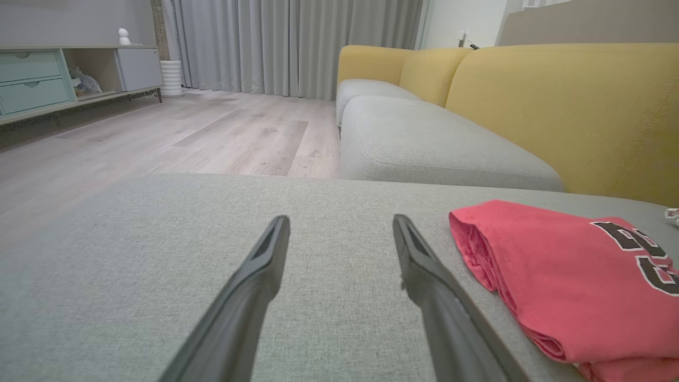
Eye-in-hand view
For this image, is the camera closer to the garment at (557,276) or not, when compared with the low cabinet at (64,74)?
yes
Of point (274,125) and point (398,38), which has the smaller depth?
Point (274,125) is nearer the lens.
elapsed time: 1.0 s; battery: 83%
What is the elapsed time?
1.0 s
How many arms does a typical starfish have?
A typical starfish has five arms.
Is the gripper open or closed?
It is open.
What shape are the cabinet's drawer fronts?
The drawer fronts are rectangular.
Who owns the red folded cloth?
I can't tell from the photo who owns it.
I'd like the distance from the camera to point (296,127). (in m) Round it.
2.1 metres.
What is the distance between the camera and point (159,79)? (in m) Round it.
Approximately 2.4 metres.
